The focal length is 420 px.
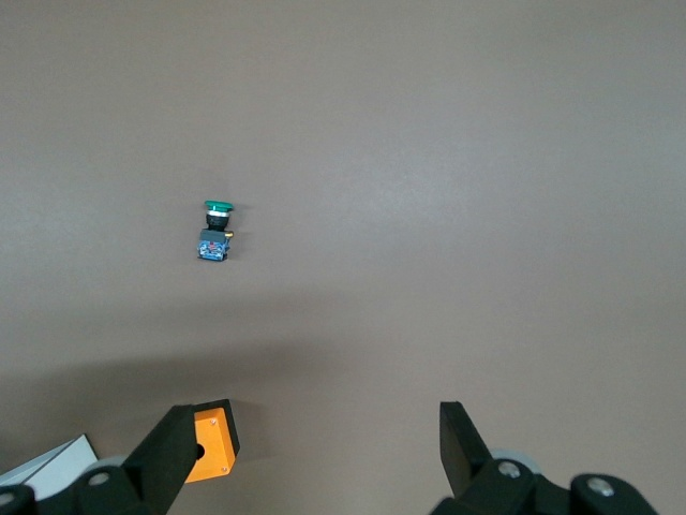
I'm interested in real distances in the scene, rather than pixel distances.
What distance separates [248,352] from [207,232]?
0.178m

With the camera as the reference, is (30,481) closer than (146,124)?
Yes

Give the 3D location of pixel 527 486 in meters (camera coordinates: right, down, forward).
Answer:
(0.043, 0.054, 0.098)

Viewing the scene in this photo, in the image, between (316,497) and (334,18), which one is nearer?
(334,18)

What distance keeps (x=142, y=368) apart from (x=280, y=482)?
25.9 cm

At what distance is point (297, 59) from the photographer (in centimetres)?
56.3

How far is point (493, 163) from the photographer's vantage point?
57.9 cm

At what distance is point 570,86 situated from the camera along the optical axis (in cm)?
57.3

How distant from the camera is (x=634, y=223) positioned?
1.931ft

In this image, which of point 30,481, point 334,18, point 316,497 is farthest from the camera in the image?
point 316,497

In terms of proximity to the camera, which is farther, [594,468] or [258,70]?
[594,468]

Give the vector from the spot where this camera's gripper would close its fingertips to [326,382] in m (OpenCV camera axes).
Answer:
(-0.016, 0.117, 0.430)

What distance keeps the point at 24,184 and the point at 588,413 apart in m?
0.869

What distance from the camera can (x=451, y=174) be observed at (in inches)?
22.77

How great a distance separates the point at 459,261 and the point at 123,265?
471 mm

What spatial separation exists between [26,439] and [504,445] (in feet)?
2.268

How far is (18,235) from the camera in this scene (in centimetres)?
57.0

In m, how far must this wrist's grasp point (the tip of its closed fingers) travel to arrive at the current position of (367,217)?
0.434

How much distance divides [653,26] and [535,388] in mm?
534

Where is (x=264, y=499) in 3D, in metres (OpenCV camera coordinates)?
(-0.119, 0.352, 0.604)

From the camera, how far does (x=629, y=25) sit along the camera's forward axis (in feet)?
1.868

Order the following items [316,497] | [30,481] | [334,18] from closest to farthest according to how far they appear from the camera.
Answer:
[30,481] → [334,18] → [316,497]

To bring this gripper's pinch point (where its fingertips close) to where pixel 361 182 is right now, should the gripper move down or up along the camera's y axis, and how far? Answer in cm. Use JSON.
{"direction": "up", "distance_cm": 16.6}

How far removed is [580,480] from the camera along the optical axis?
0.099m

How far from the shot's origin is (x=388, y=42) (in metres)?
0.564

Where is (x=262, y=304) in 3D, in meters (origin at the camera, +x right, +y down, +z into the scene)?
(-0.117, 0.063, 0.585)

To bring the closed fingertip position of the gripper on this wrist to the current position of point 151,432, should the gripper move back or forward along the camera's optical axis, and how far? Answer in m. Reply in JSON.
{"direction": "back", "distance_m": 0.037}
